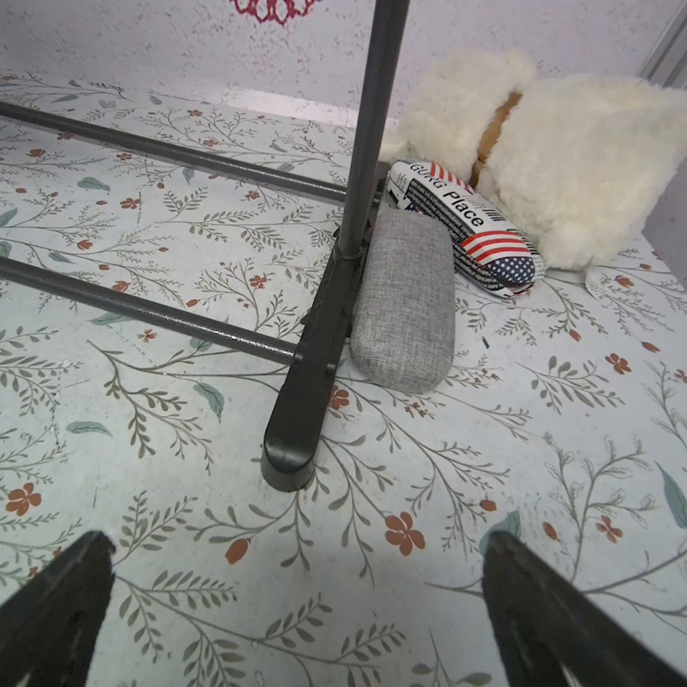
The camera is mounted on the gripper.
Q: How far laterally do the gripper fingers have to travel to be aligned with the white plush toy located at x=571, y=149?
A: right 20.2 centimeters
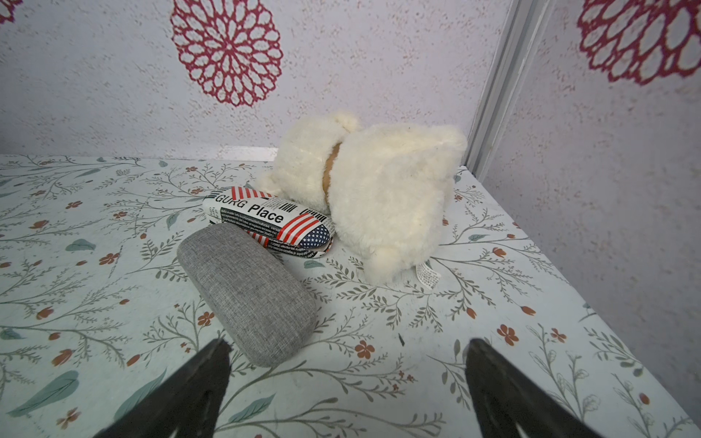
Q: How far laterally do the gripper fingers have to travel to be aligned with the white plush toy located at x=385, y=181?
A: right 3.3 centimeters
